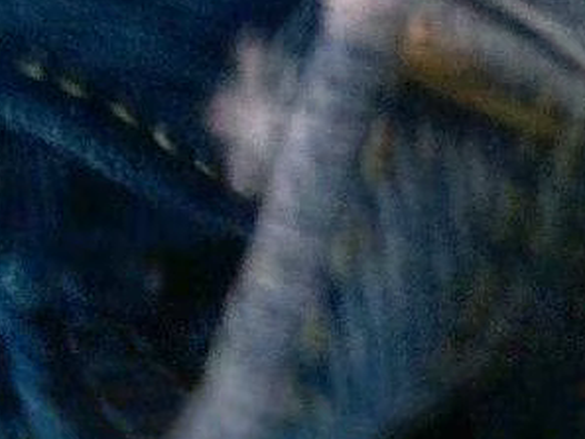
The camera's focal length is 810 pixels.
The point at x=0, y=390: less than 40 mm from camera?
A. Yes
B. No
B
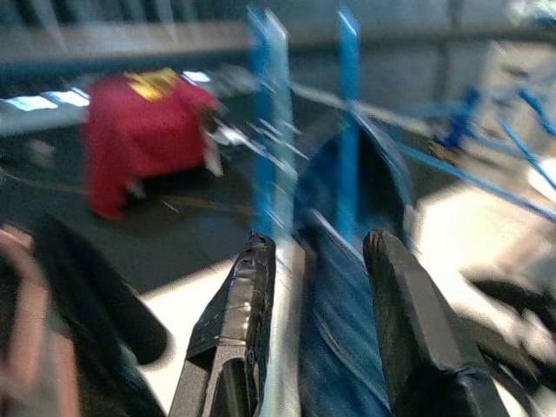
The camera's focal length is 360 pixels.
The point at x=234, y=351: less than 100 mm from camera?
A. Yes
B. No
A
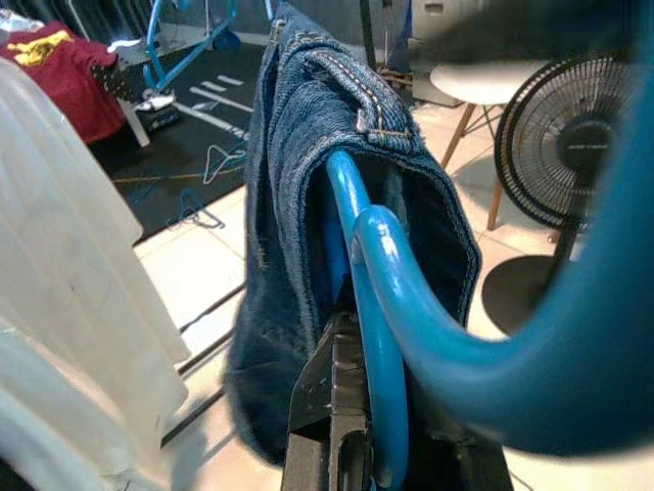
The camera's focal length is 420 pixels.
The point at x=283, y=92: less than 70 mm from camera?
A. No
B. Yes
A
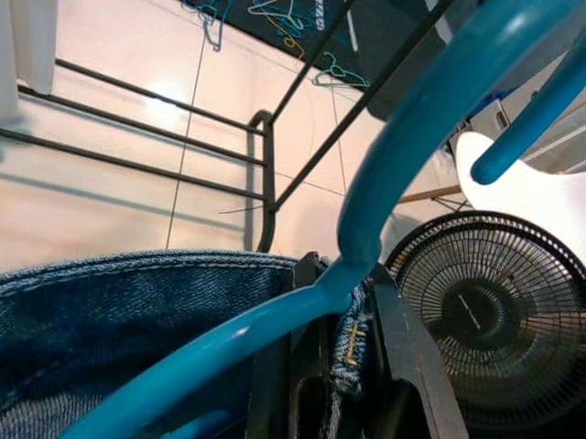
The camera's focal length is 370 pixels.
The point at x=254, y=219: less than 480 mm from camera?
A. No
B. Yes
A
